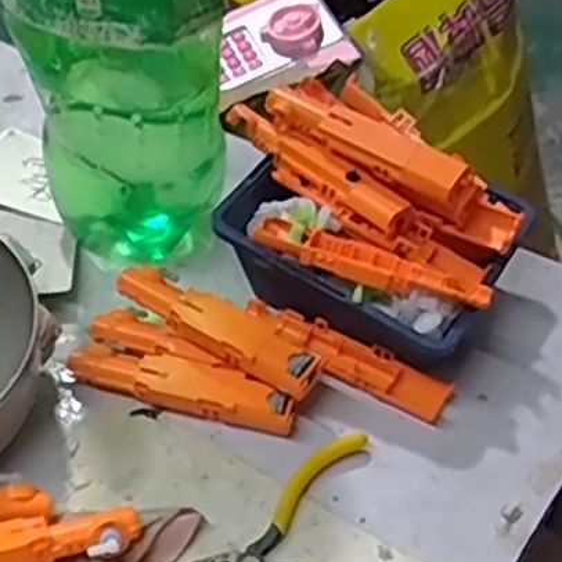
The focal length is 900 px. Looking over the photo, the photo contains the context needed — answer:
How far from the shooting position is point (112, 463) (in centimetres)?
43.9

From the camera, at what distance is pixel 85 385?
0.466 metres

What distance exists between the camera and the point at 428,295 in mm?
445

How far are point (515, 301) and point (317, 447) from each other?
14.7 centimetres

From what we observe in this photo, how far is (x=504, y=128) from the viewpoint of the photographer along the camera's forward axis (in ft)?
2.246

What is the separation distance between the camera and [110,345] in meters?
0.476

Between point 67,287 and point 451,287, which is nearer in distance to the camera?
point 451,287

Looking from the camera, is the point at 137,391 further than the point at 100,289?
No

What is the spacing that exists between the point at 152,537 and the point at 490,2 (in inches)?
17.26

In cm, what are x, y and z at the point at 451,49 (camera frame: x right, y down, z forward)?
(11.6, -15.8, 63.1)

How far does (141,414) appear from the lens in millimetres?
459

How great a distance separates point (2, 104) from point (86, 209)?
167 mm

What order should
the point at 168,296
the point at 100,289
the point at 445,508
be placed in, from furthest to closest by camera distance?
the point at 100,289
the point at 168,296
the point at 445,508

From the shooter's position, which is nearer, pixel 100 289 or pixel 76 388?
pixel 76 388

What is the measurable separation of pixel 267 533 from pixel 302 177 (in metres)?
0.184

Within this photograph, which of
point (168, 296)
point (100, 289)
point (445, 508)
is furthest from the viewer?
point (100, 289)

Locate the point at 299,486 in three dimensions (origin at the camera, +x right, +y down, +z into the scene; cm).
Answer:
(0.9, 9.8, 42.7)

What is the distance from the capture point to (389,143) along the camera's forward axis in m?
0.461

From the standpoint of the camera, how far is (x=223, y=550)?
0.403 metres

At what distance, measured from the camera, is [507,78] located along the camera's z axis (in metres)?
0.663

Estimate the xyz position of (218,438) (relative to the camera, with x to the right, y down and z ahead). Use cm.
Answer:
(-3.2, 7.9, 45.2)

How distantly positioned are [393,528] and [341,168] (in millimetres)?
182

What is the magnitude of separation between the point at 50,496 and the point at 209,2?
0.244 m
